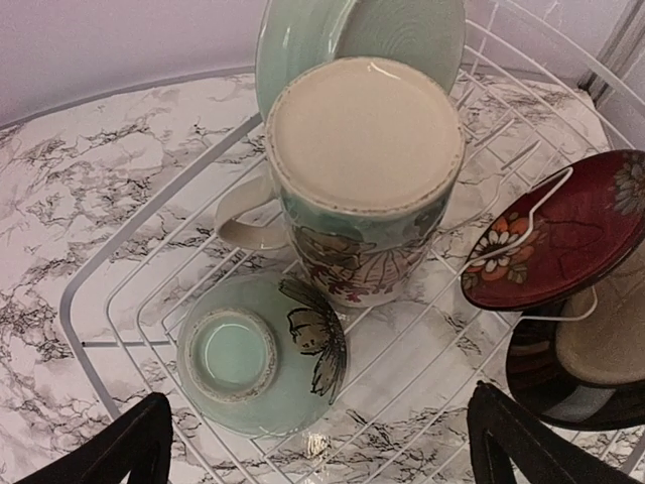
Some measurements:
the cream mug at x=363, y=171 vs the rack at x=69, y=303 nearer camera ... the cream mug
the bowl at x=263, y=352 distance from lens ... 175 millimetres
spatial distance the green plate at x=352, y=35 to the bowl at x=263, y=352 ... 171 millimetres
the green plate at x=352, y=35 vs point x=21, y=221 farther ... point x=21, y=221
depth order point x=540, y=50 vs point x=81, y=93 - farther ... point x=81, y=93
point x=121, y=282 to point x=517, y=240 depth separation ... 52 millimetres
